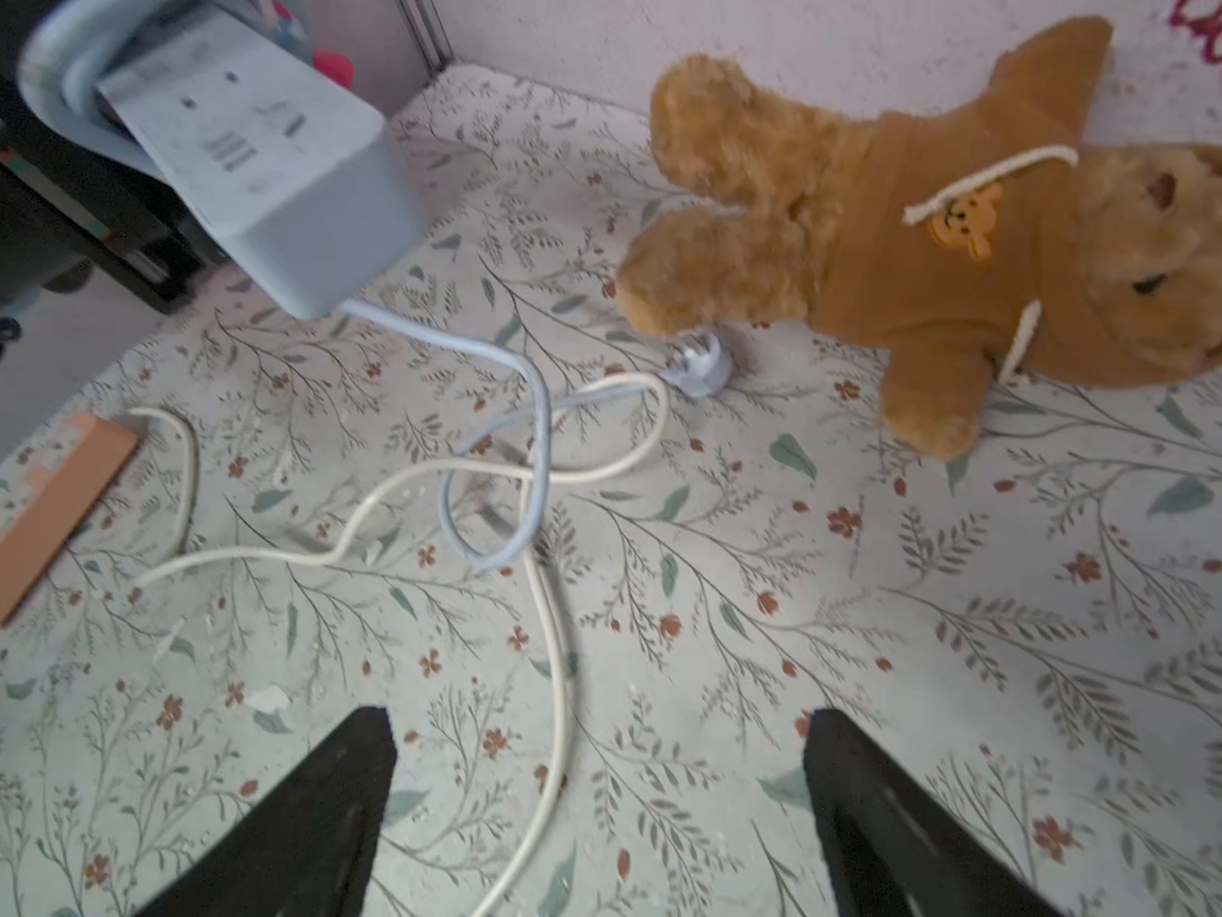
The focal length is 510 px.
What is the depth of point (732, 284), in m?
0.276
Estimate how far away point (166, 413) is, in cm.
44.9
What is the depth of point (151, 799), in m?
0.306
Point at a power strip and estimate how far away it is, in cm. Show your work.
Position in the image: (280, 160)
Edge pixels: (193, 213), (348, 92)
Apparent size = √((348 − 193)² + (213 − 92)²) = 197 px
Actual size ≈ 4.3 cm
Distance from the camera = focal length × actual size / apparent size = 510 × 4.3 / 197 = 11.1 cm
